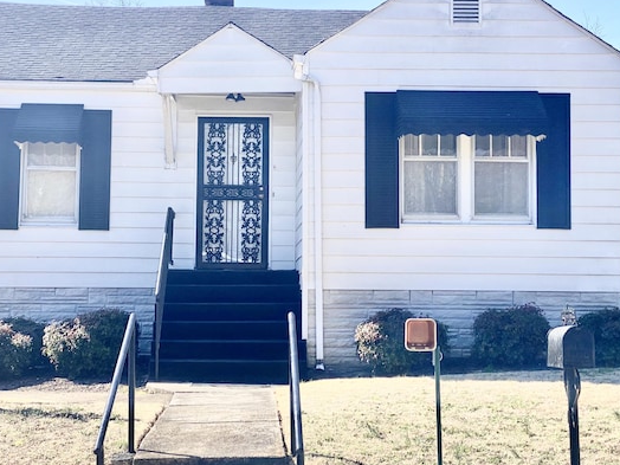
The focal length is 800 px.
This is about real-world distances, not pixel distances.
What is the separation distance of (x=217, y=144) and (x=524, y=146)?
170 inches

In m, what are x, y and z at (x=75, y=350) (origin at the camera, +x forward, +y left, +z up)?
(9.48, 2.80, -1.41)

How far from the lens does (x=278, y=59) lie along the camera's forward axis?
33.6ft

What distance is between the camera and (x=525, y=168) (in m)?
10.5

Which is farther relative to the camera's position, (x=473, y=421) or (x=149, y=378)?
(x=149, y=378)

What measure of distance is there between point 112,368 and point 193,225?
258 centimetres

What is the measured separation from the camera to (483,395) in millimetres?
7296

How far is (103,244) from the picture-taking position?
1121 centimetres

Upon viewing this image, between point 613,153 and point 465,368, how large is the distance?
341 cm

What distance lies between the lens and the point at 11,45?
12.4 metres

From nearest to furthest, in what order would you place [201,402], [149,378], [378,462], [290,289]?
[378,462], [201,402], [149,378], [290,289]

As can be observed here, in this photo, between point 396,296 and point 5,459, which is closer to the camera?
point 5,459

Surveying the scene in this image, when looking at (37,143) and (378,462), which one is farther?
(37,143)

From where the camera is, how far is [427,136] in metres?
10.5

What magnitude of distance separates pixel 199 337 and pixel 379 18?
465 cm

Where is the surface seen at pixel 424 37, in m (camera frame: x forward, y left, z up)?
(10.26, -1.46, 2.50)

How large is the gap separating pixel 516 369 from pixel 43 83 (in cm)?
739

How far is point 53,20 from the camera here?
44.8 feet

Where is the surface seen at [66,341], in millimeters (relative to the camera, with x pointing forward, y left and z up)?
(9535, 2911, -1303)

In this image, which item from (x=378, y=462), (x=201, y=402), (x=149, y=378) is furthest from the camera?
(x=149, y=378)

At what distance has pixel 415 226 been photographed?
33.3ft

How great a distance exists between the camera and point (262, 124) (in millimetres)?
11732

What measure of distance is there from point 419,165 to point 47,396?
5.32 m
